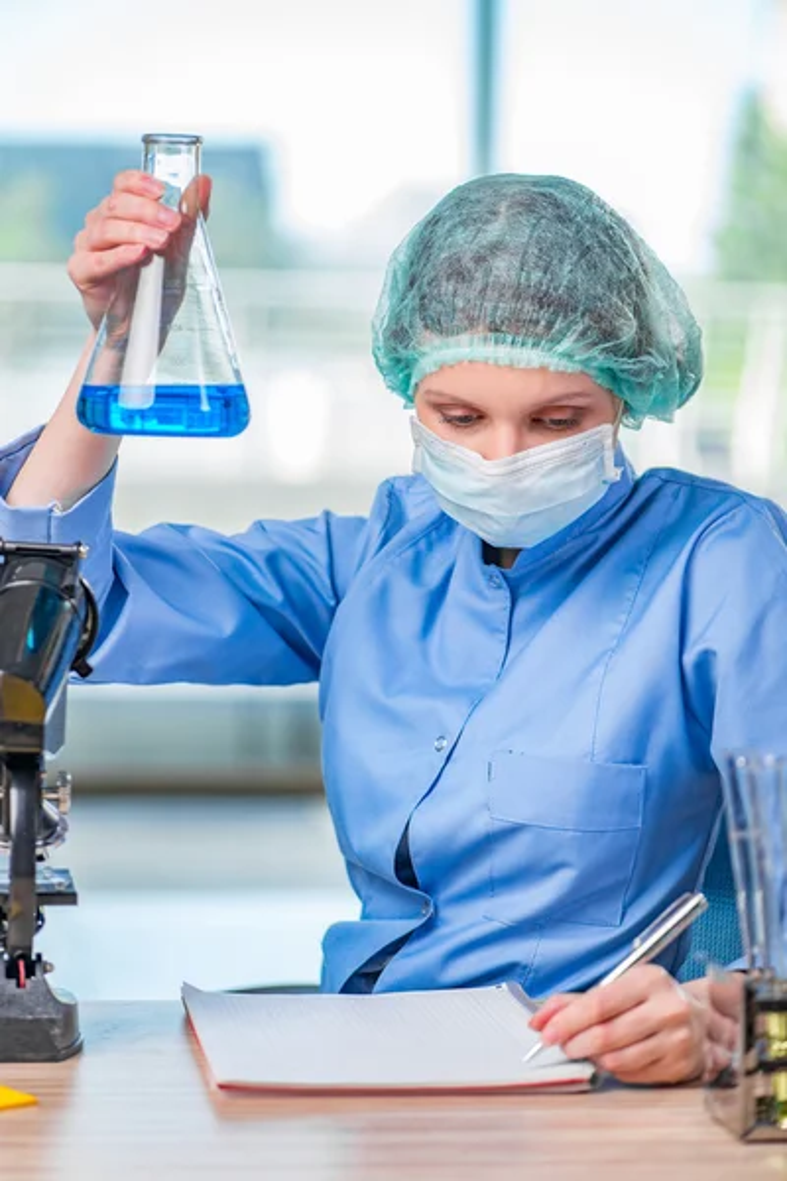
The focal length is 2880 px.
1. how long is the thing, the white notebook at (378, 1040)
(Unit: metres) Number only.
0.25
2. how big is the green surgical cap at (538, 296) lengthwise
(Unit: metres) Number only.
0.23
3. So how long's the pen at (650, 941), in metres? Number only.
0.15
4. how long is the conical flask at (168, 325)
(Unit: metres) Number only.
0.20
